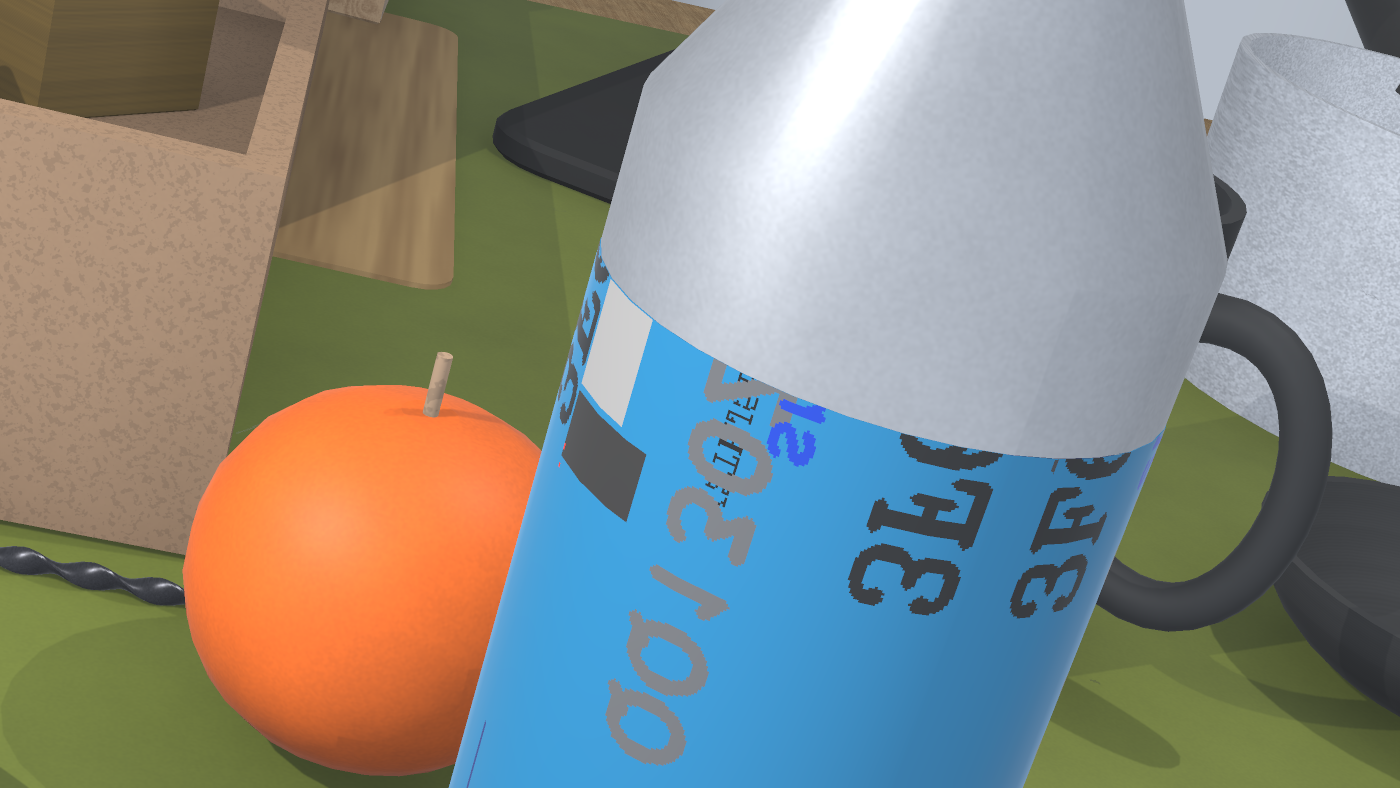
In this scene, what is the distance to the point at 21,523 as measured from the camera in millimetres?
381

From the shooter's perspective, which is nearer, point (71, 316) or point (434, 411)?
point (434, 411)

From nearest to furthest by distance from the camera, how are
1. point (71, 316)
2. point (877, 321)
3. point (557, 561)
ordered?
point (877, 321) → point (557, 561) → point (71, 316)

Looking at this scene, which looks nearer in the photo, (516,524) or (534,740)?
(534,740)

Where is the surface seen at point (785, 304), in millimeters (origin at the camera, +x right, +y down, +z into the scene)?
(9, -9, 219)

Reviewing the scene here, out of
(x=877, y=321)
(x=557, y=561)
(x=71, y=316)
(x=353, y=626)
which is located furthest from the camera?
(x=71, y=316)

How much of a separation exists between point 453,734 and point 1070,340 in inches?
5.55

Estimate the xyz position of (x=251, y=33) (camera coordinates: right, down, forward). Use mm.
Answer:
(-148, -119, 699)

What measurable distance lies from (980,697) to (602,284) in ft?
0.21

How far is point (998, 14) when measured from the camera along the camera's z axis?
0.22 m

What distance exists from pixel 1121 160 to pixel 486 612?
0.14m

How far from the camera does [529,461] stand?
33.4 cm

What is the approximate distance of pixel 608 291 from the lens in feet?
0.78

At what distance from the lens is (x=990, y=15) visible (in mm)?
216

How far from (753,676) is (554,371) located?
292mm

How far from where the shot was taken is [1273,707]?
0.46m

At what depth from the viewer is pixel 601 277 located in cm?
24.2

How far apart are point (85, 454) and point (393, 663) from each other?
9.6 cm

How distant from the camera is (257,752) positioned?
13.38 inches

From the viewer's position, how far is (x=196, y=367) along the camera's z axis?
37.2 cm

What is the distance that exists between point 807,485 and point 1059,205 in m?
0.04

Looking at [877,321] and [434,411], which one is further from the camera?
[434,411]

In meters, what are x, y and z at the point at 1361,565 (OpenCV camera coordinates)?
(0.162, 0.042, 0.520)
